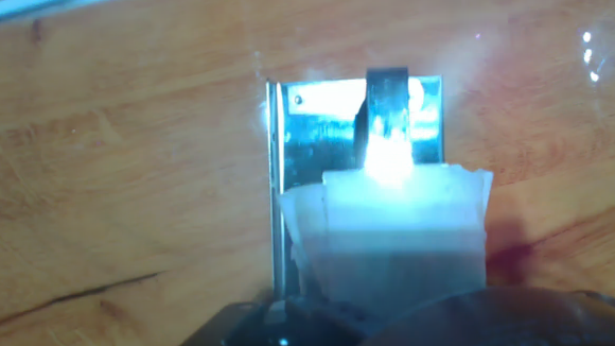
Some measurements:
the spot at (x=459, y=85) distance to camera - 29 centimetres
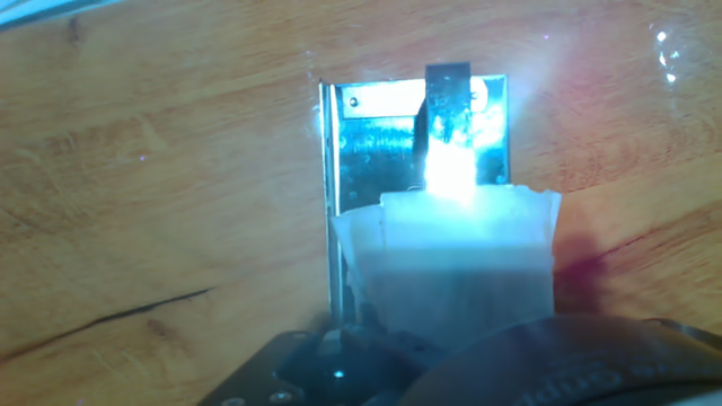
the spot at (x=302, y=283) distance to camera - 28 centimetres
